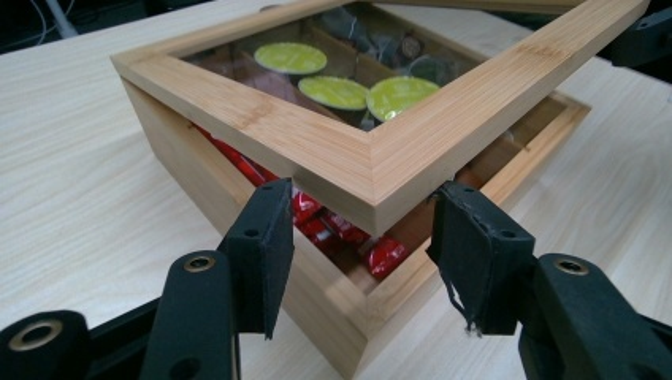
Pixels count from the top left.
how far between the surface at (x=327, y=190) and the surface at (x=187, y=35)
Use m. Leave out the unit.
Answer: 0.219
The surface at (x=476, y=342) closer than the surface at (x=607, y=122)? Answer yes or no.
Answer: Yes.
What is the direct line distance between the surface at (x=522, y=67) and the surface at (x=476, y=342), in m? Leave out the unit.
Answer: 0.152
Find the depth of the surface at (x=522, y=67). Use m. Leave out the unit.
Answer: 0.147
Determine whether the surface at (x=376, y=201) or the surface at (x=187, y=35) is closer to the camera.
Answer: surface at (x=376, y=201)
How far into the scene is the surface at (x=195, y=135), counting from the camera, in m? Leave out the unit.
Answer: 0.192
